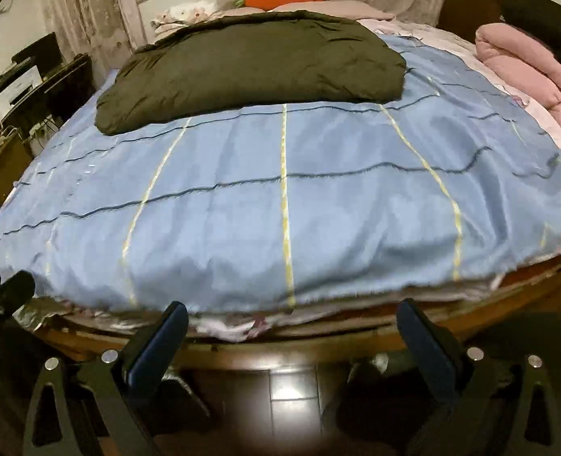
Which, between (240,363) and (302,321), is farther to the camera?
(240,363)

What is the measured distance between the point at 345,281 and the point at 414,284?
66mm

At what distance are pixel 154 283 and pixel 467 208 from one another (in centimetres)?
30.0

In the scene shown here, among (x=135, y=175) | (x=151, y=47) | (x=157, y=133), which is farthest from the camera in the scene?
(x=151, y=47)

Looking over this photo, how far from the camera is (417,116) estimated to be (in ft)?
0.98

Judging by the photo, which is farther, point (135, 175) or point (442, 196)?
point (135, 175)

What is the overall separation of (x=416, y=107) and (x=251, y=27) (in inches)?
13.92

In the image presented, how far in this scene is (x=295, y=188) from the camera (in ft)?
0.73

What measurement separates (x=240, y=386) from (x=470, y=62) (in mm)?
1312

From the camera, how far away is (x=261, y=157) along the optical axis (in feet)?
0.86

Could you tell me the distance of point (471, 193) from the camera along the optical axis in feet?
0.64

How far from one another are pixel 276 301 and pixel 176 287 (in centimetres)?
9.2

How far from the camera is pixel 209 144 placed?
297 mm

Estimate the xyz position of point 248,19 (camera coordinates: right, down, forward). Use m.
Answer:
(-0.076, -0.445, 0.394)

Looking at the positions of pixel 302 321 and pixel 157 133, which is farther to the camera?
pixel 157 133

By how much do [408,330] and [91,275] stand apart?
284mm

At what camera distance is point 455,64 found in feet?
1.62

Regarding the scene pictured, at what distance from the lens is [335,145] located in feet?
0.86

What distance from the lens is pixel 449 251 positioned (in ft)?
0.62

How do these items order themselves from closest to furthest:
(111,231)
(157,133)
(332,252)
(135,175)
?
(332,252)
(111,231)
(135,175)
(157,133)

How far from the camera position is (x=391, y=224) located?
19.2 cm

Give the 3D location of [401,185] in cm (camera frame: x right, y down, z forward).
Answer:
(11.1, -4.0, 21.0)

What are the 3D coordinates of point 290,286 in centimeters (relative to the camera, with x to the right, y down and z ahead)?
(0.8, 4.9, 20.5)
